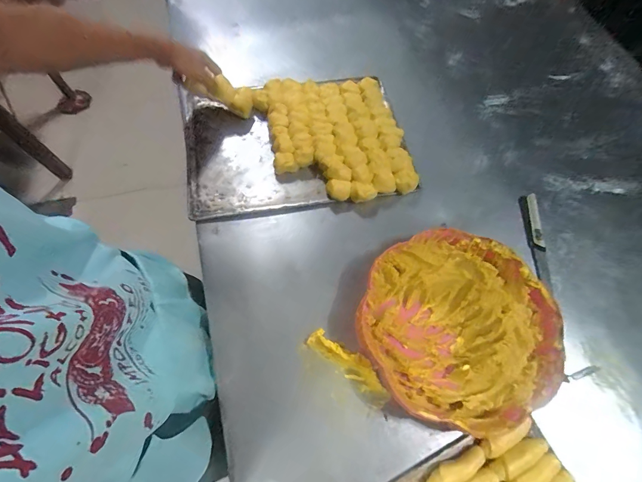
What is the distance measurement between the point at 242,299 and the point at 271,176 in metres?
0.255

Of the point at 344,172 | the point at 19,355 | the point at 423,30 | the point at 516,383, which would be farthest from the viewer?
the point at 423,30

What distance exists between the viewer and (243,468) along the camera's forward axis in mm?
478

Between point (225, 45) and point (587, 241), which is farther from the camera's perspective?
point (225, 45)

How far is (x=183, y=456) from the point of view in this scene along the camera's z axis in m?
0.407

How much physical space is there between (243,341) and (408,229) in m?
0.353

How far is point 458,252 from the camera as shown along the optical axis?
0.561 meters

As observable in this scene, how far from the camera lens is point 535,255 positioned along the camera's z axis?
610mm

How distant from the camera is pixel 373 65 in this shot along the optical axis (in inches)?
45.99

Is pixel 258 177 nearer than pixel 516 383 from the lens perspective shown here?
No

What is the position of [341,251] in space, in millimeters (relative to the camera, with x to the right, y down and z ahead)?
(38, 19, 615)

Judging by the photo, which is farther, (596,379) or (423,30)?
(423,30)

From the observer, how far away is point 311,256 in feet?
2.018

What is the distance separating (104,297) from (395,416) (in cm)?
41.8

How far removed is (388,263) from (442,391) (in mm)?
208

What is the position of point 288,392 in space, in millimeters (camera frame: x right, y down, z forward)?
(-51, 237, 527)

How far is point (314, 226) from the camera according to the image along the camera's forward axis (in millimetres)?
632

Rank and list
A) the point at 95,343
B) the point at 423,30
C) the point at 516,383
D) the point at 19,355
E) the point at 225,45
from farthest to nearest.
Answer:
1. the point at 225,45
2. the point at 423,30
3. the point at 516,383
4. the point at 95,343
5. the point at 19,355

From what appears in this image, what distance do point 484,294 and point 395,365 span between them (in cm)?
18.0

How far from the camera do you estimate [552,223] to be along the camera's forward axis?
0.664m

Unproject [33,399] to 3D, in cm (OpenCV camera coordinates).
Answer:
(-19.9, 11.0, 23.2)

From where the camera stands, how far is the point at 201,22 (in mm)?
1613

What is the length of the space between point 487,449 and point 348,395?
0.672 feet
